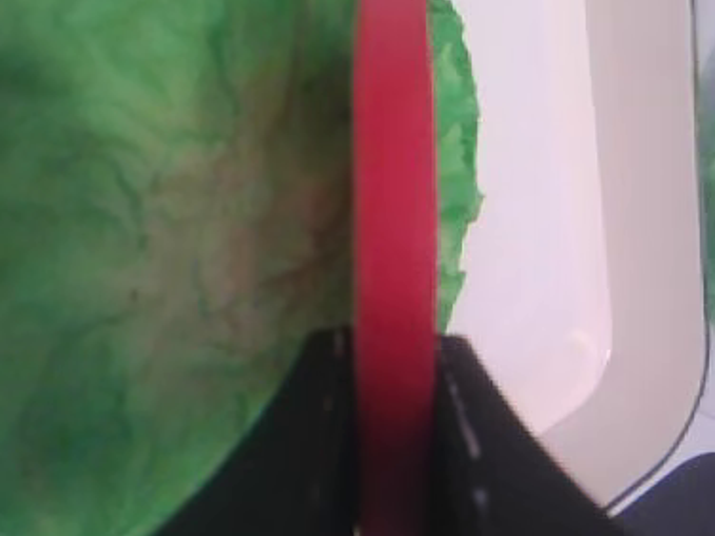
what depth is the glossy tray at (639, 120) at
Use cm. 23.0 centimetres.
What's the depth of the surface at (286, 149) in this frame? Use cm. 16.1 centimetres.
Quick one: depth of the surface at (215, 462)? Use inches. 6.6 inches.
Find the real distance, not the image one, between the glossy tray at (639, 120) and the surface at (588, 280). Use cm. 4.7 centimetres.
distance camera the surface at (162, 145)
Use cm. 14.7 centimetres.
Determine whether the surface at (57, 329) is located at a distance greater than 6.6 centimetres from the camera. Yes.
